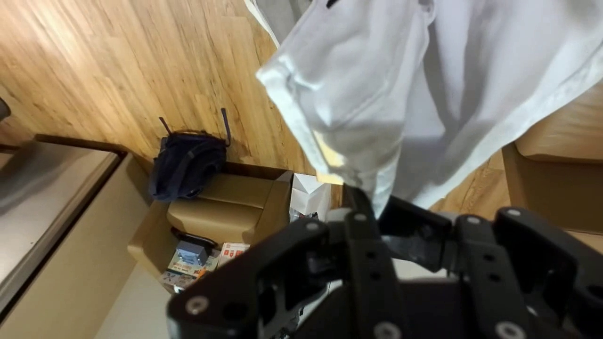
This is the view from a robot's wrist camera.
Question: Say the depth of pixel (61, 32).
Answer: around 169cm

Question: Quick one: depth of pixel (5, 275)?
Answer: around 176cm

Question: distance from camera to pixel (181, 212)?
Answer: around 196cm

Question: Need the farther of pixel (590, 116) and pixel (192, 174) from the camera.
Answer: pixel (192, 174)

Question: Say which is nearer to the lens: pixel (425, 232) or pixel (174, 226).
Answer: pixel (425, 232)

Question: How far apart, point to point, are pixel (192, 174) and pixel (590, 116)?
Answer: around 171cm

Question: Q: distance between pixel (174, 226) and pixel (61, 32)?
Answer: around 115cm

